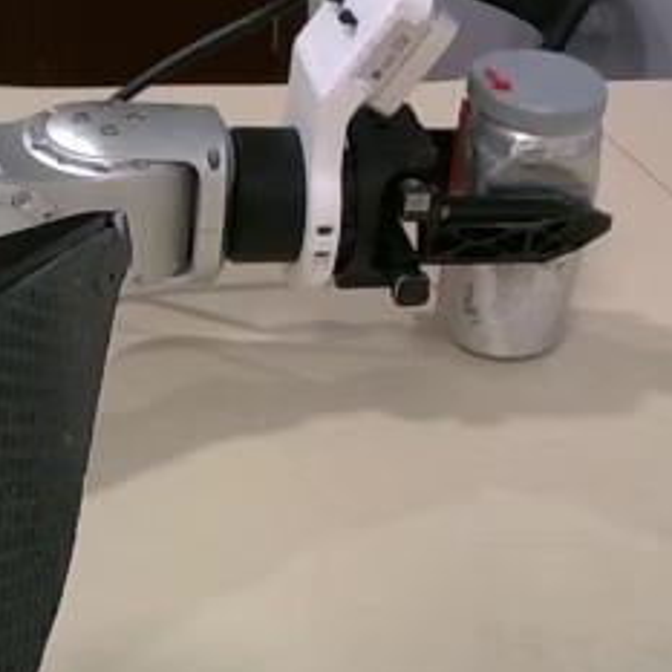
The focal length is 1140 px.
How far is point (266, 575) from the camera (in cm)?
34.8
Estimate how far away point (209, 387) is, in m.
0.43
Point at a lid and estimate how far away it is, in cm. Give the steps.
Pixel: (537, 93)
Endpoints: (468, 92), (607, 92)
Span in the image = 607 - 468 = 139 px
Real span ≈ 5.2 cm
Distance = focal length × real span / span in the image = 1140 × 5.2 / 139 = 42.6 cm
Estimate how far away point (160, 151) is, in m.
0.36
